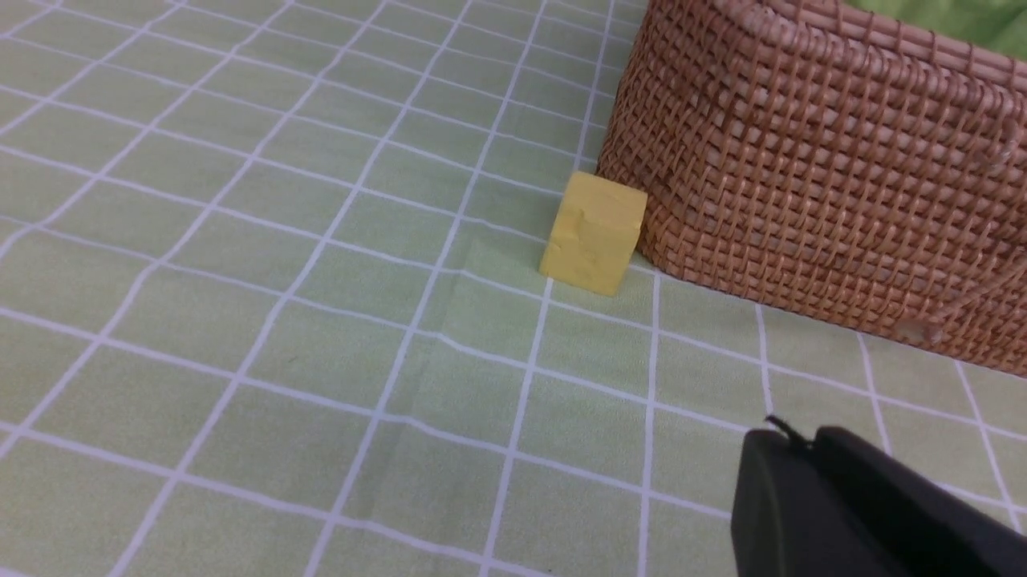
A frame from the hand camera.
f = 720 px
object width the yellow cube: 3.4 cm
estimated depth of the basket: 28.1 cm
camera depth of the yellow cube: 29.2 cm
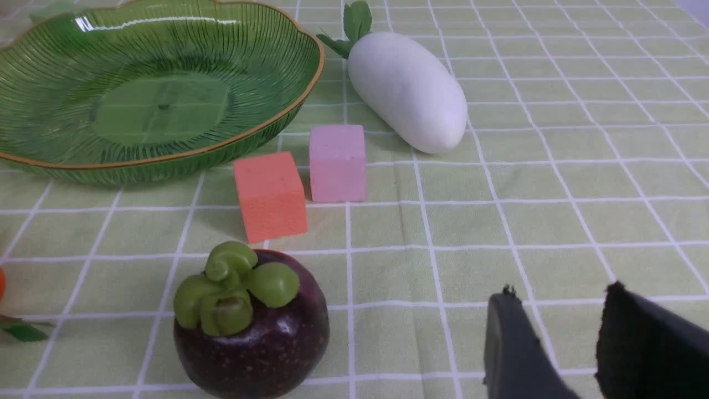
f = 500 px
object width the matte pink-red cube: 3.5 cm
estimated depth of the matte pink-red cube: 27.3 cm
